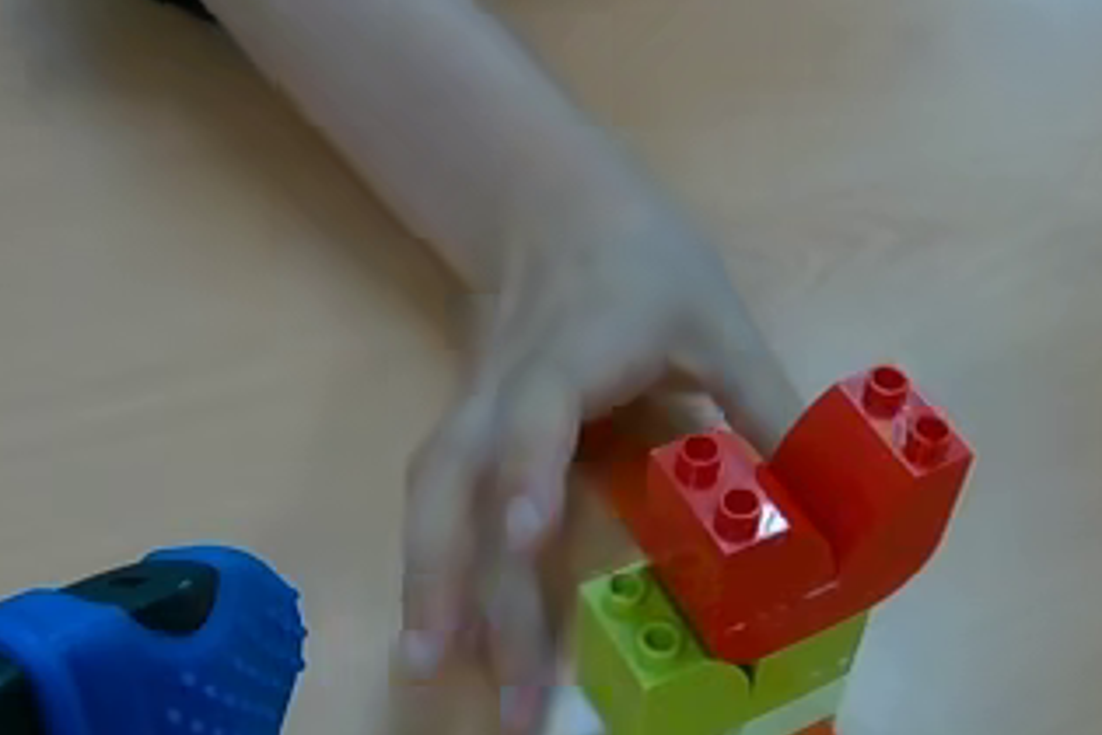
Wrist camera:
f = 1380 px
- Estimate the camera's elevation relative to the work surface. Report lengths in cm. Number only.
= 31.3
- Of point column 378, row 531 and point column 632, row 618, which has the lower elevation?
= point column 378, row 531
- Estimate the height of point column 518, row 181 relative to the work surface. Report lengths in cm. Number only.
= 5.6
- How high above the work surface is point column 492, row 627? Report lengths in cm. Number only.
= 1.6
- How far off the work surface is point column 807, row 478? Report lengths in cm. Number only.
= 8.9
